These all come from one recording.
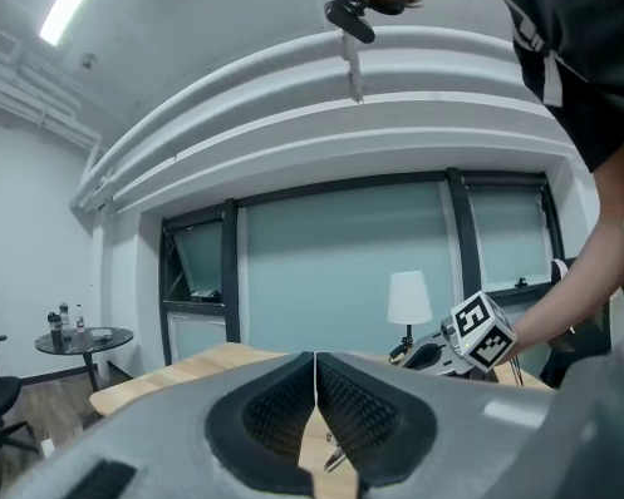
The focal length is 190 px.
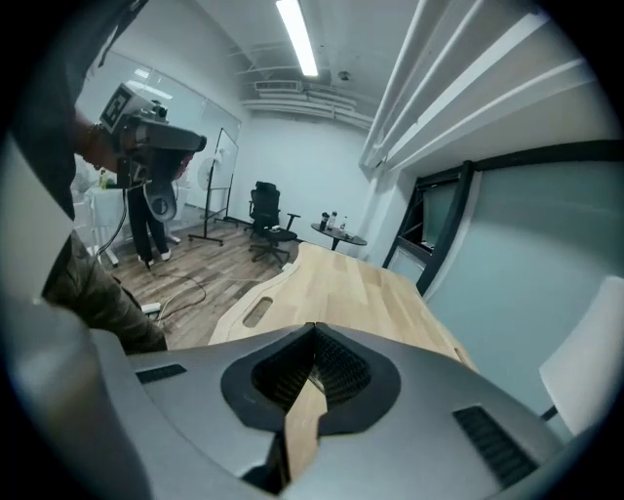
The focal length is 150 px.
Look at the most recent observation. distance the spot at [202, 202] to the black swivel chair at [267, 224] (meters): 2.53
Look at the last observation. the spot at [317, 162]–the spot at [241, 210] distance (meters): 2.05
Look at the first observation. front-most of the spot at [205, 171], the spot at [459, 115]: spot at [459, 115]
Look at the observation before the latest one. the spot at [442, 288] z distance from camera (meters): 1.07
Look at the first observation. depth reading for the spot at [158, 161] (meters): 1.10
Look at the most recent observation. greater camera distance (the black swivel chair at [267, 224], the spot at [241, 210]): spot at [241, 210]
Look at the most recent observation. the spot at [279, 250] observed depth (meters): 2.32
